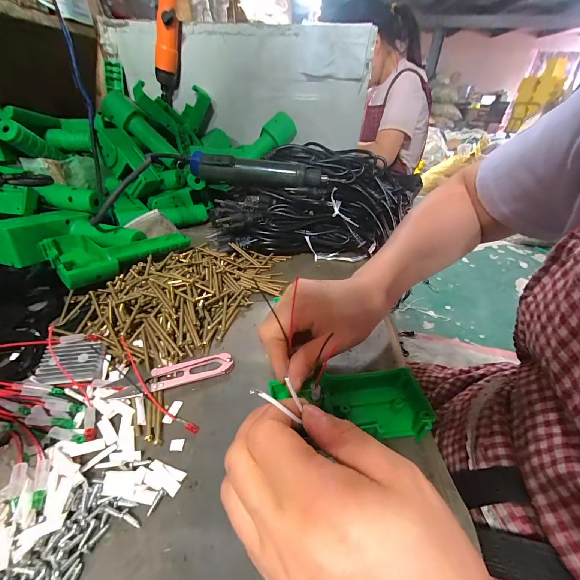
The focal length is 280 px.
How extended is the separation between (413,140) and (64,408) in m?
1.14

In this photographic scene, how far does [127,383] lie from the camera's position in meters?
0.23

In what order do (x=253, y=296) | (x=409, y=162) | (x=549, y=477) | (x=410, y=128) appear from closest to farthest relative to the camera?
(x=549, y=477) < (x=253, y=296) < (x=410, y=128) < (x=409, y=162)

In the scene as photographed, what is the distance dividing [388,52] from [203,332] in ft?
3.56

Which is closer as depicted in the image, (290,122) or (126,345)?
(126,345)

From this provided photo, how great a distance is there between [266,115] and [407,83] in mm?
527

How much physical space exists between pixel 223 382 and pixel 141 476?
0.280ft

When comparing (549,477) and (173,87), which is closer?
(549,477)

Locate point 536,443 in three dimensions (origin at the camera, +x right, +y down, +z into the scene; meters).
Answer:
(0.179, 0.111, 0.203)

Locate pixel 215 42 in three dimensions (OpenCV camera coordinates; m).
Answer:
(-0.147, -0.490, 0.557)

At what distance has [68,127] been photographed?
0.48m

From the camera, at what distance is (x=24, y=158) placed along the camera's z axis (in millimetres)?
448

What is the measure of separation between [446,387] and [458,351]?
3.605 ft

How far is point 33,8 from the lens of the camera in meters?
0.44

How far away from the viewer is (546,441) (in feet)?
0.65

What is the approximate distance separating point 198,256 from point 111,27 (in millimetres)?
542

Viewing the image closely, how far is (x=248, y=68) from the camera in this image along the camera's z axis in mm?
616

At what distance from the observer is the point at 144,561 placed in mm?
154

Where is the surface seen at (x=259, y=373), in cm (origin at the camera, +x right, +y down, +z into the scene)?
(-2.8, 7.6, 25.6)

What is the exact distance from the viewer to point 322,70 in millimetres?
548

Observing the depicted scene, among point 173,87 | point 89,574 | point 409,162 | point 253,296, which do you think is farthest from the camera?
point 409,162

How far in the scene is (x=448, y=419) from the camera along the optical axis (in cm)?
31.4

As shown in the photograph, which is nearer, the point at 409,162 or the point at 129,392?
the point at 129,392
